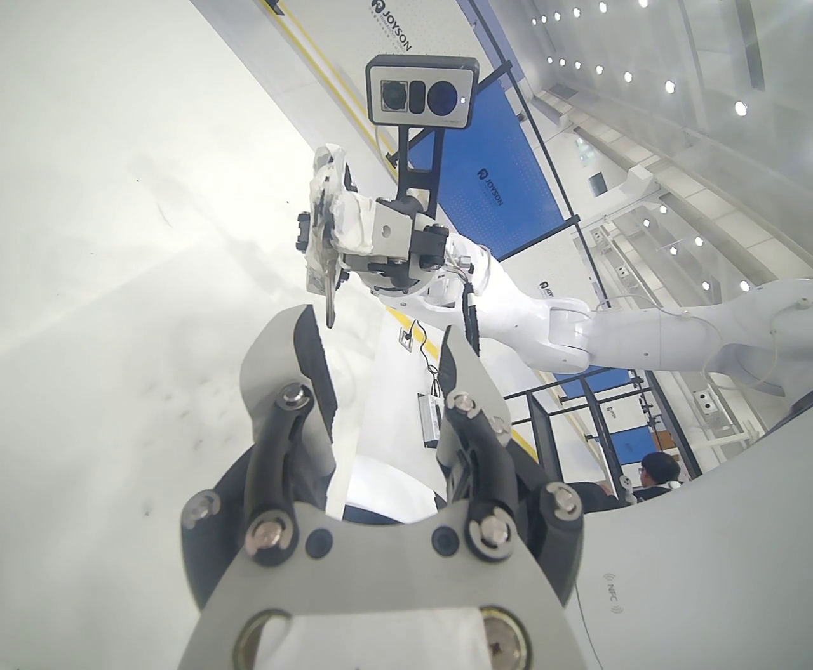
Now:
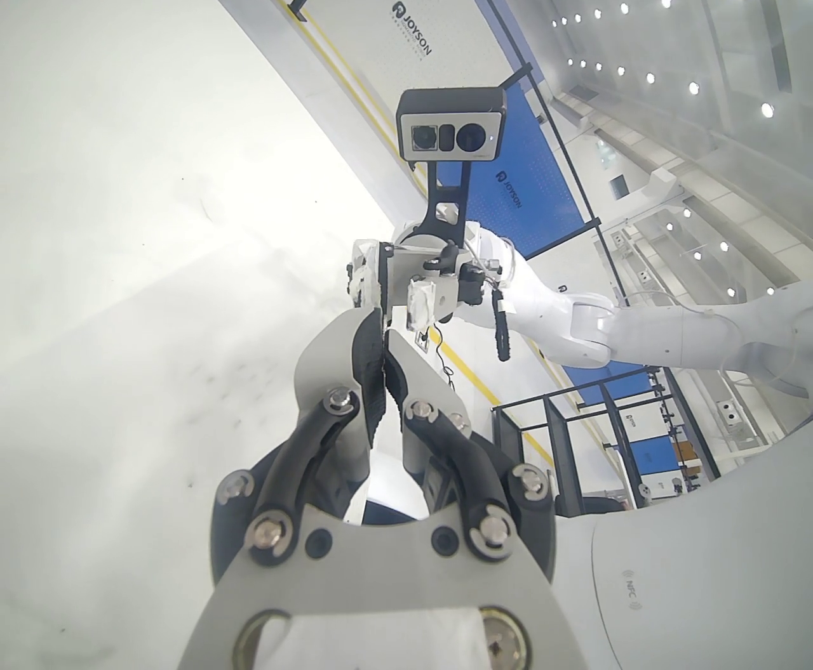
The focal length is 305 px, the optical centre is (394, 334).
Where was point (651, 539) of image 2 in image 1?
[633, 539]
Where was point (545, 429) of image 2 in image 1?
[528, 423]
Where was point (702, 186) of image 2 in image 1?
[678, 183]
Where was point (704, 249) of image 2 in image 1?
[679, 244]
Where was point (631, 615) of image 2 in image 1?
[614, 616]
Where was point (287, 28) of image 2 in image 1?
[263, 22]
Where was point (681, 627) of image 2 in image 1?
[664, 628]
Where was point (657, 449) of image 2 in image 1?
[636, 439]
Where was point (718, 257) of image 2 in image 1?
[693, 251]
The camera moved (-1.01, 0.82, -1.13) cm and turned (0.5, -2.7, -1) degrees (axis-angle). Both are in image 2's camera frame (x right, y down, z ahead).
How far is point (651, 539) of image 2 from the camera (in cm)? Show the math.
In image 1: (633, 539)
Lens distortion: too large to triangulate
Depth ≈ 32.5 cm
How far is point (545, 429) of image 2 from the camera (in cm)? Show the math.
In image 1: (528, 423)
Lens distortion: small
Without the rotation = (528, 423) rotated by (-0.5, 2.7, 1) degrees = (544, 430)
Disparity in x = 544 − 545 = -1 px, too small to triangulate
Depth ≈ 316.2 cm
